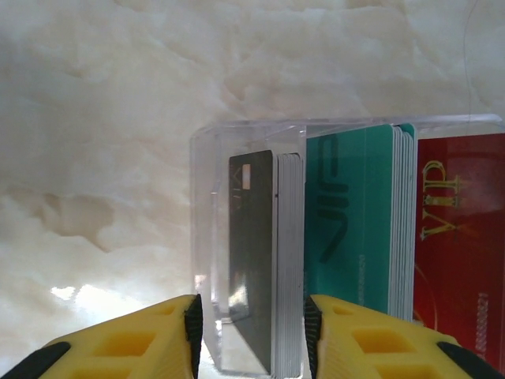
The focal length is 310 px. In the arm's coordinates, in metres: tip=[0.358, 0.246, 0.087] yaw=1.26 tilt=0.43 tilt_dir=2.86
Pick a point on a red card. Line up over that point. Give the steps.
Red card: pixel (461, 238)
Where the gripper would land: (255, 281)
Error right in the picture ≈ 0.072 m
Error up in the picture ≈ 0.019 m
Picture right, in the arm's axes = (cos(yaw), sin(yaw)) = (cos(1.26), sin(1.26)) = (0.306, 0.952)
Picture up, in the arm's axes = (-sin(yaw), cos(yaw)) = (-0.952, 0.306)
Move = error right · picture right + error up · picture up = 0.072 · (0.306, 0.952) + 0.019 · (-0.952, 0.306) = (0.004, 0.074) m
Goal = tip + move = (0.358, 0.246) + (0.004, 0.074) = (0.362, 0.320) m
Length of the move = √(0.004² + 0.074²) = 0.074 m
Already lined up (within 0.02 m)? 0.074 ≥ 0.02, so no
